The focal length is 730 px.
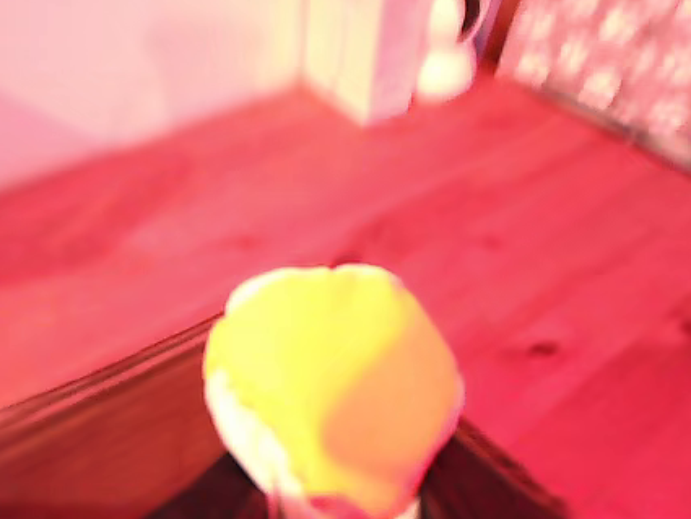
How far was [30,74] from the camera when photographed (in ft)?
1.641

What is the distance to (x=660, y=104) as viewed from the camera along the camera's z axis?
0.646 meters

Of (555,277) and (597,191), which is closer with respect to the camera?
(555,277)

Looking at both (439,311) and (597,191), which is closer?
(439,311)

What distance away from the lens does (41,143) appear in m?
0.537

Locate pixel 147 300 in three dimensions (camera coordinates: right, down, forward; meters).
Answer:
(-0.127, 0.026, 0.465)

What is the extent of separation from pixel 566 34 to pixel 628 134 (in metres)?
0.107

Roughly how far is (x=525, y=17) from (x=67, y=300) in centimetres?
49.1

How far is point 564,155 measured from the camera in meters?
0.628

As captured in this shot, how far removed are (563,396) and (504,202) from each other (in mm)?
183

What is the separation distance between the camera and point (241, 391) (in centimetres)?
9.3

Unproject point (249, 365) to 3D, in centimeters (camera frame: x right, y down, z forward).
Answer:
(-1.2, 1.4, 9.4)

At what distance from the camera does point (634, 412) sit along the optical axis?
0.437m

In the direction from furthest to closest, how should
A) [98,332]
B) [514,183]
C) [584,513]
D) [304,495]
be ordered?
[514,183] > [98,332] > [584,513] > [304,495]

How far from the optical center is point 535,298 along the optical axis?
49.8 cm

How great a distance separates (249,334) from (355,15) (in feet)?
1.736

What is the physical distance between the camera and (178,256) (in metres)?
0.497
